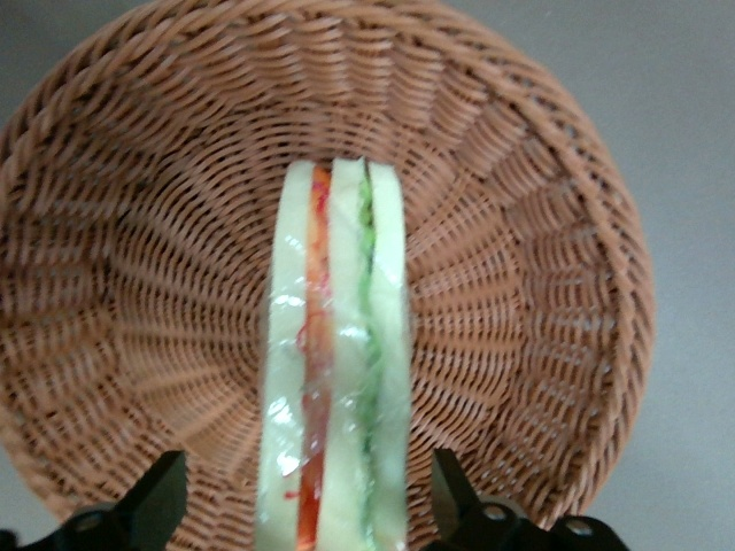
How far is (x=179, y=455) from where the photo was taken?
0.137 meters

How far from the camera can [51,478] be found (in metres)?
0.210

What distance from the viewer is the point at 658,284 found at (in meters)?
0.237

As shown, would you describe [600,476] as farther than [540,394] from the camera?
No

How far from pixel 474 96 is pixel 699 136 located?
13.3 centimetres

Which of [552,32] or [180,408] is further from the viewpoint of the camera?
[180,408]

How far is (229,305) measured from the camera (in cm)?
22.7

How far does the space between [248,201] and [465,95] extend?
0.361ft

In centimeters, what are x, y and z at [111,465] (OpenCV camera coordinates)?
(-13.4, 9.5, 22.9)

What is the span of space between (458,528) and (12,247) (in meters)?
0.206

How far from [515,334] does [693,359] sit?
0.357 feet

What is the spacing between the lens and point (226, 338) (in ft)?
0.755

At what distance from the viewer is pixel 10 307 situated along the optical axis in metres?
0.196

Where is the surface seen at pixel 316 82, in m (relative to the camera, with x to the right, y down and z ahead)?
(-0.024, -0.087, 0.195)

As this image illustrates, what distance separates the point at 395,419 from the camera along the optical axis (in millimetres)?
142

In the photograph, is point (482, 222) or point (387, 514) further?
point (482, 222)

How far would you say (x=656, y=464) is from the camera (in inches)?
10.25

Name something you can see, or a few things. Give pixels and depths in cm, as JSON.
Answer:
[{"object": "sandwich", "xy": [337, 367], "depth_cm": 14.4}, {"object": "basket", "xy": [138, 254], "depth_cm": 22.4}]
